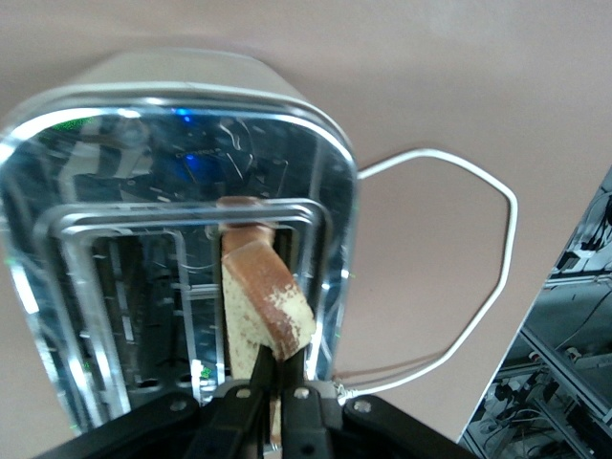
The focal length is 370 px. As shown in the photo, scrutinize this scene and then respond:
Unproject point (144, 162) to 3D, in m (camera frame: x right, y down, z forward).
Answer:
(-0.061, -0.026, 0.138)

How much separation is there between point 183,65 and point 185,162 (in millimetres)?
109

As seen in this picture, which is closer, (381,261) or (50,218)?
(50,218)

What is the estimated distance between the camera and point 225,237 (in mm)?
161

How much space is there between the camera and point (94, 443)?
3.65 inches

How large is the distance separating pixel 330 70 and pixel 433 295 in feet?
1.054

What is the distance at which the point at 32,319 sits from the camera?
0.163 metres

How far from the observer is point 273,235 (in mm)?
172

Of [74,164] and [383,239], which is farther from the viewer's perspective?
[383,239]

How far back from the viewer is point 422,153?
37.3 cm

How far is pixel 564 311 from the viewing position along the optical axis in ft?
6.332

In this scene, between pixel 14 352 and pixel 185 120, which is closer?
pixel 185 120

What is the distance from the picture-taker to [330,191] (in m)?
0.166

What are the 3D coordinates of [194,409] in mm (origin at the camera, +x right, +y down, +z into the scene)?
(-34, 53, 109)

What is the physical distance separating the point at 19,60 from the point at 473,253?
1.597 ft

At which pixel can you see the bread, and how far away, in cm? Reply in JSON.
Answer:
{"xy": [260, 296], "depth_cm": 13.3}

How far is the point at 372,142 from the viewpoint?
1.171ft

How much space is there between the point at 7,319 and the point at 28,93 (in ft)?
0.741
